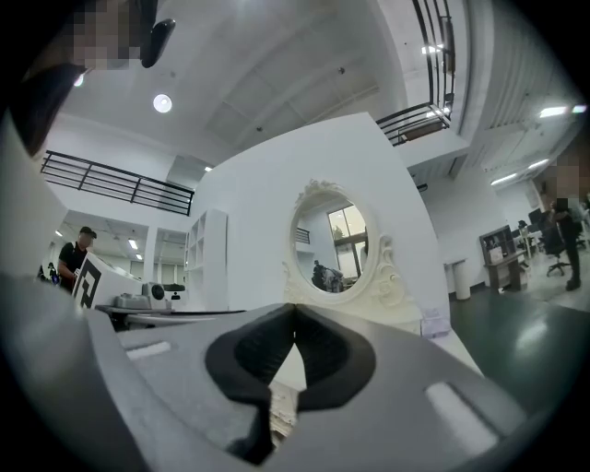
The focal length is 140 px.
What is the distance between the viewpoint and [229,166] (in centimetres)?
197.4

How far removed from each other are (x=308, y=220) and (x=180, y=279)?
626.9 cm

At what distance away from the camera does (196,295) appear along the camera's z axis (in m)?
1.39

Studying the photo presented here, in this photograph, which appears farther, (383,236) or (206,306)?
(206,306)

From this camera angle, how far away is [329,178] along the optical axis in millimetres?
834

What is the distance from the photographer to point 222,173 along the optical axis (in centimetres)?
208.4

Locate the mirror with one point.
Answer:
(336,244)

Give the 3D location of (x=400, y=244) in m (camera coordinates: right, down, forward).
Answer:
(0.474, 0.038, 0.544)

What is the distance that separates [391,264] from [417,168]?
237.4 centimetres

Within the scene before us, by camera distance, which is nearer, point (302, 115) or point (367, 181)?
point (367, 181)

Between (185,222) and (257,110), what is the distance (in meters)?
4.25

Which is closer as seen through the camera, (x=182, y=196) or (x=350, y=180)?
(x=350, y=180)

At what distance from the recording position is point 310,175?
93.4 centimetres

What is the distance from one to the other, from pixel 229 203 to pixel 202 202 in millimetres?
1420

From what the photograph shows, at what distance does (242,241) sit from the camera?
1289 mm

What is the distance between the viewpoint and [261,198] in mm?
1236

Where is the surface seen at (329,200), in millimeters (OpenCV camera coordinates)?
(201, -216, 809)

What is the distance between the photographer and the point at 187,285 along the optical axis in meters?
1.57
